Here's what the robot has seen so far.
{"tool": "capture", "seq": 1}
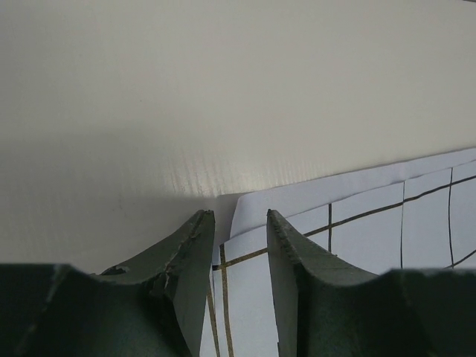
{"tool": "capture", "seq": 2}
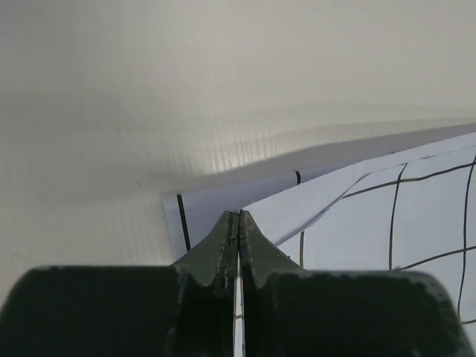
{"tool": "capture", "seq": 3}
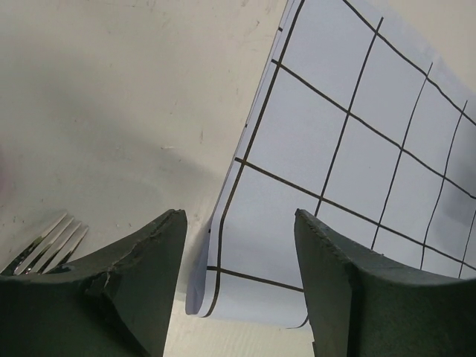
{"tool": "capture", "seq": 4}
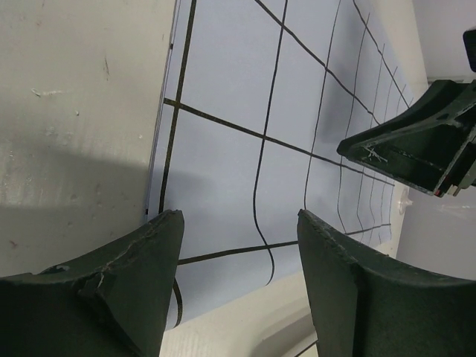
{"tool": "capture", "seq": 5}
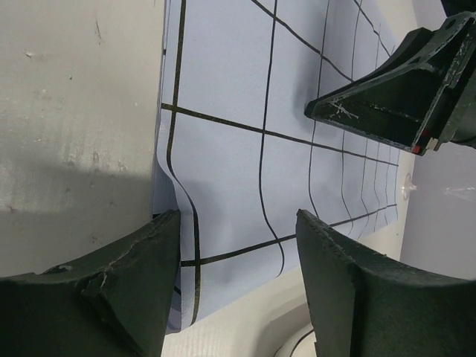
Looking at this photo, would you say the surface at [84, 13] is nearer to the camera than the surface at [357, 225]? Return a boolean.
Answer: True
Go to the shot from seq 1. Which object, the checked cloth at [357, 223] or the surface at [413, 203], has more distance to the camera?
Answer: The surface at [413, 203] is farther.
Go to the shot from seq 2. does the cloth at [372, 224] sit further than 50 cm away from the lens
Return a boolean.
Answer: False
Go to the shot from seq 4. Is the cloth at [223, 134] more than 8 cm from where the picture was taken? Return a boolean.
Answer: True
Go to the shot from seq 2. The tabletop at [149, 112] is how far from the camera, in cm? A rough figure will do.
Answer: It's about 17 cm away.
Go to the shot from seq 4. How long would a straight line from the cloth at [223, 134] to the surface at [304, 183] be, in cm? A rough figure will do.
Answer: Roughly 12 cm.
